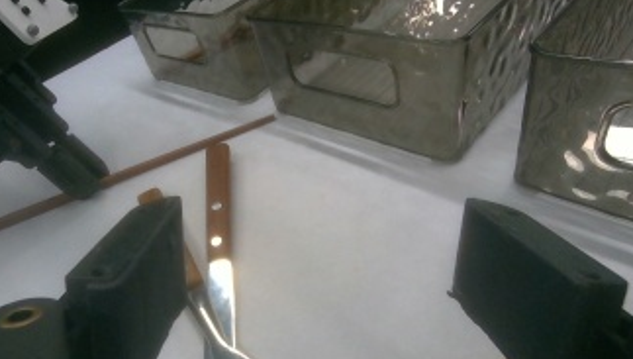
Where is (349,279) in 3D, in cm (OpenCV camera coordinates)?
(1.6, 4.9, 20.9)

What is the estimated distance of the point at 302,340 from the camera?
18.9 cm

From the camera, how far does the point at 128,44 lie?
1.735ft

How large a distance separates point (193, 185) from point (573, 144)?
0.218 metres

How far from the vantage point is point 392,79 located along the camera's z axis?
256 millimetres

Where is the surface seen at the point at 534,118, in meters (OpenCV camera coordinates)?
(0.099, -0.028, 0.204)

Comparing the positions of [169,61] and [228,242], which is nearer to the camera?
[228,242]

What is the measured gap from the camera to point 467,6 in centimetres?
40.7

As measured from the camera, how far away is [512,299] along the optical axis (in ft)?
0.271

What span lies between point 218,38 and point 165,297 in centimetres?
27.6

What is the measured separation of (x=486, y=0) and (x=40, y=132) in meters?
0.392

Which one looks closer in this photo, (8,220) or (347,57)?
(347,57)

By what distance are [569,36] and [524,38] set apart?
0.054 m

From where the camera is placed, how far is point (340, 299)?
201 mm

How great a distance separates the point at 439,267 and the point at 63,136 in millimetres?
263

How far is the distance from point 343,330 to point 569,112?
0.135 m

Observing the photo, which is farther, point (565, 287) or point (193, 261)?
point (193, 261)

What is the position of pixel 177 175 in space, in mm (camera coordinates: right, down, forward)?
(-100, -3, 300)

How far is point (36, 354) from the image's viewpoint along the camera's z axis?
0.051 metres

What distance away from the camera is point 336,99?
0.919ft

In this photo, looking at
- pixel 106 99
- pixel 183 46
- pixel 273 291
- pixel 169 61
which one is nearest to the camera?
pixel 273 291

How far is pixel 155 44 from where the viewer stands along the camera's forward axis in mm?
386

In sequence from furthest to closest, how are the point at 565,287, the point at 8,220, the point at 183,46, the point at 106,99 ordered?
the point at 106,99 → the point at 183,46 → the point at 8,220 → the point at 565,287
